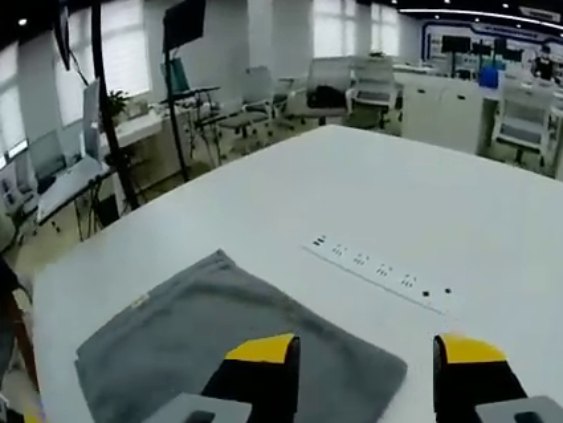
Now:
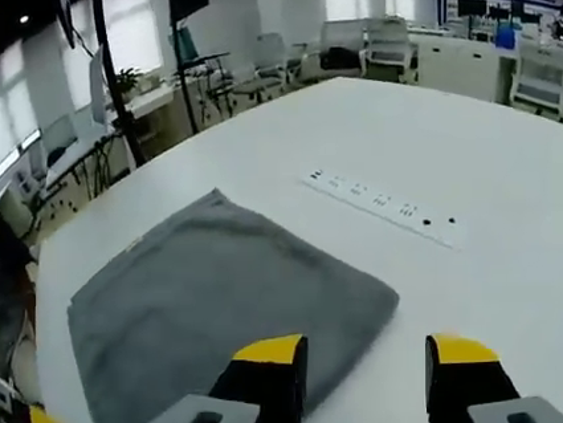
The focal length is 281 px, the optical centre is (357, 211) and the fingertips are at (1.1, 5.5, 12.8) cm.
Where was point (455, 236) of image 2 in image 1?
[451, 306]
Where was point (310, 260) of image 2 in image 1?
[325, 334]
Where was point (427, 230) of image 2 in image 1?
[426, 301]
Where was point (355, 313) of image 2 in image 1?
[368, 383]
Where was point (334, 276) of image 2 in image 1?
[348, 350]
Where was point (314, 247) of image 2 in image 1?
[328, 321]
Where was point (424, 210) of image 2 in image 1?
[423, 281]
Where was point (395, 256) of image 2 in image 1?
[400, 327]
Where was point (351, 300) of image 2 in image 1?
[365, 373]
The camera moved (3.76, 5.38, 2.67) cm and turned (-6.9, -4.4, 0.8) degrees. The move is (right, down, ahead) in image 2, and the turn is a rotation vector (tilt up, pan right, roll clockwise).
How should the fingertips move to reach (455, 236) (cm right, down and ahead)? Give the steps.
Same point in image 1: (451, 306)
Lens distortion: too large to triangulate
Depth by eye ~ 32.5 cm
Right of the camera ~ 11.7 cm
Down from the camera ~ 3.0 cm
From the fingertips = (right, down, depth) - fingertips = (11.7, 3.0, 32.5) - (1.1, 5.5, 12.8) = (10.6, -2.5, 19.7) cm
Would closing now pinch that exact spot? no
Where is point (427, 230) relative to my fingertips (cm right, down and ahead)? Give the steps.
Same point in image 1: (426, 301)
Lens distortion: too large to triangulate
Depth by eye ~ 33.7 cm
Right of the camera = (x - centre x) * depth / focal length = (427 - 357) * 33.7 / 281 = 8.4 cm
Down from the camera = (y - centre y) * depth / focal length = (230 - 211) * 33.7 / 281 = 2.3 cm
From the fingertips = (right, down, depth) - fingertips = (8.4, 2.3, 33.7) - (1.1, 5.5, 12.8) = (7.3, -3.2, 20.9) cm
Would closing now pinch that exact spot? no
